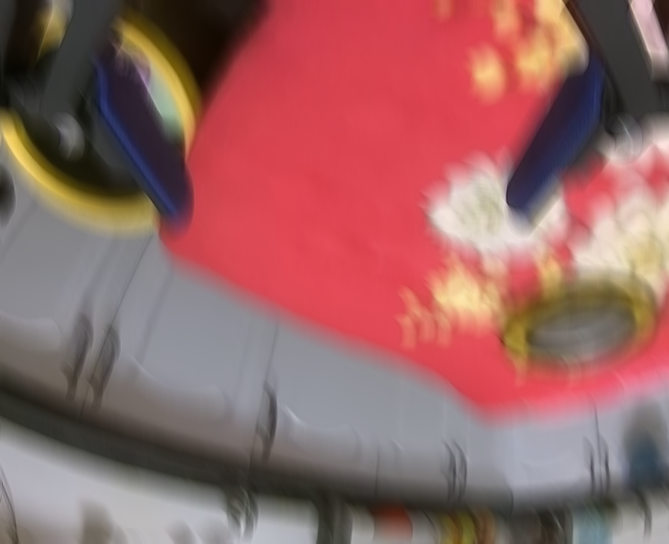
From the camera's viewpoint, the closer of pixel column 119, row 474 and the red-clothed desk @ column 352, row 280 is the red-clothed desk @ column 352, row 280.
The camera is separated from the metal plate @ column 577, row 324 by 14.8 inches.
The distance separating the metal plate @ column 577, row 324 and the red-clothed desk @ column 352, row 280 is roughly 10.4 inches.
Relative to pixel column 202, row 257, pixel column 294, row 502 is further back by 32.8 inches.
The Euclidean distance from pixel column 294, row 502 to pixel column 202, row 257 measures 46.8 inches.
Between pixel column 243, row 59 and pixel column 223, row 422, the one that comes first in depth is pixel column 243, row 59.
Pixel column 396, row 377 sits 46.7 inches from the camera.
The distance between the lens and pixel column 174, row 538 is 39.0 inches.
